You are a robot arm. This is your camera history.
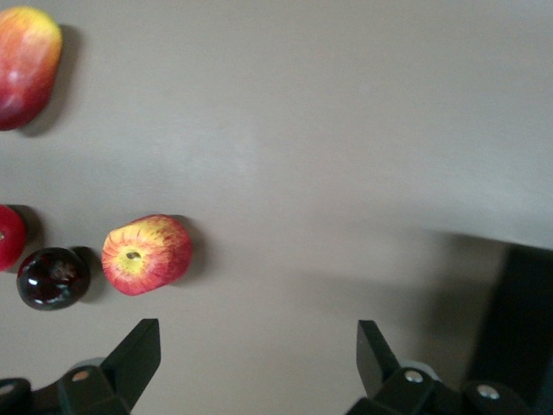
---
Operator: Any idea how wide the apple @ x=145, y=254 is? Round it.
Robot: Around 8cm, I'd say.
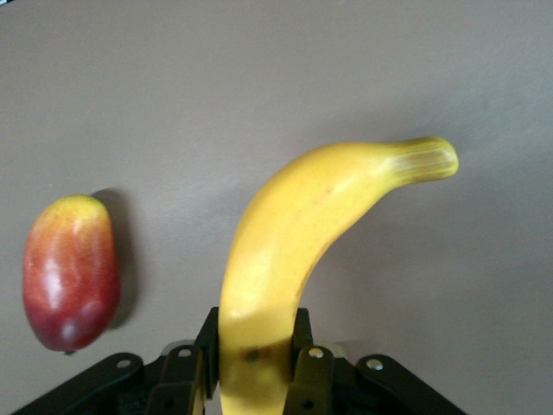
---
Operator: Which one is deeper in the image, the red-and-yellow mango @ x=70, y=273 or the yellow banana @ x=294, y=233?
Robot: My answer is the red-and-yellow mango.
